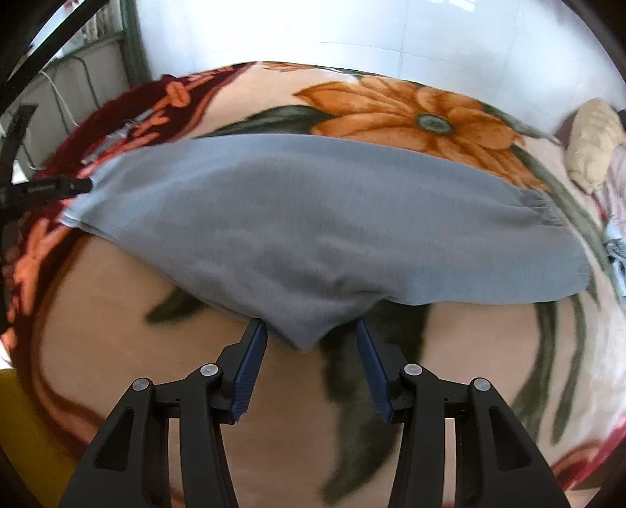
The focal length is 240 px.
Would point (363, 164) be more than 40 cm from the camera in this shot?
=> no
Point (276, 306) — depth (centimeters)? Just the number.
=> 13.5
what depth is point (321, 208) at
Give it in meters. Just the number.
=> 0.174
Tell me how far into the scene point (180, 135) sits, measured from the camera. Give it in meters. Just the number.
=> 0.318
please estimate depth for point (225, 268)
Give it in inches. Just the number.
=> 5.9
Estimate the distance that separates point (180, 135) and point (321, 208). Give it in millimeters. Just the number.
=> 322
